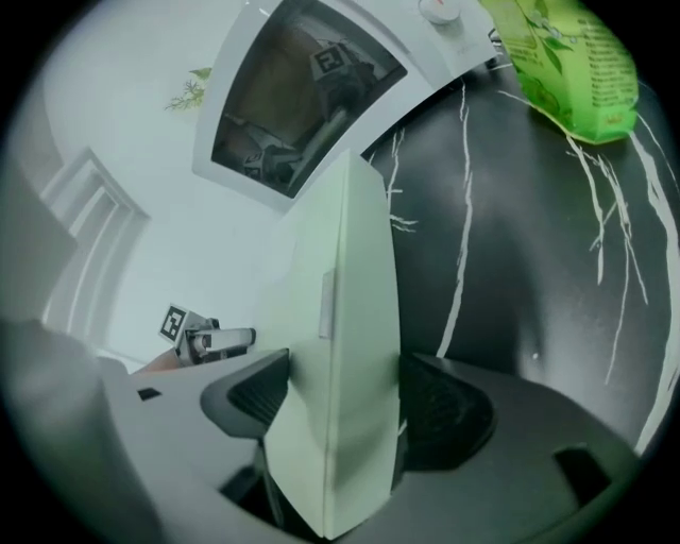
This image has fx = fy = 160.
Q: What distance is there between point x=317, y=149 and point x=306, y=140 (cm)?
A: 2.0 cm.
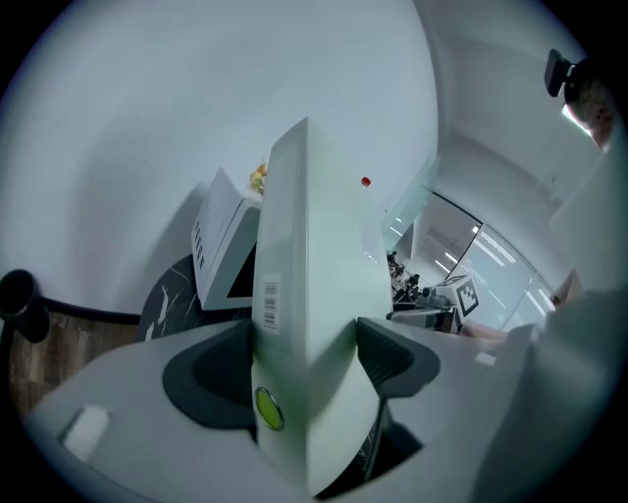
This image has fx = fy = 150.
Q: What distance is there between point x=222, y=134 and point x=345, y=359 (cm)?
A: 57.3 cm.
